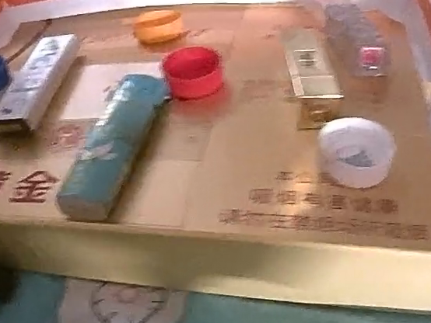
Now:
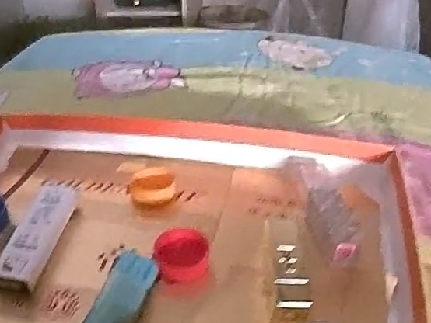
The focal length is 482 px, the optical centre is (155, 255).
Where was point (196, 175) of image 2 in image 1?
[205, 17]
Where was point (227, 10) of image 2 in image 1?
out of view
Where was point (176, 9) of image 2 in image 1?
out of view
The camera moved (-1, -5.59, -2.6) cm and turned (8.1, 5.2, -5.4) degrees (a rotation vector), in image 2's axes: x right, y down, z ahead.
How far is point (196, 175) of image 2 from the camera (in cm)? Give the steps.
In image 1: (205, 17)
Lens distortion: too large to triangulate
Depth ≈ 32.9 cm
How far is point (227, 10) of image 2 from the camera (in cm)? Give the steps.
In image 1: out of view, so can't triangulate
Depth ≈ 181.8 cm
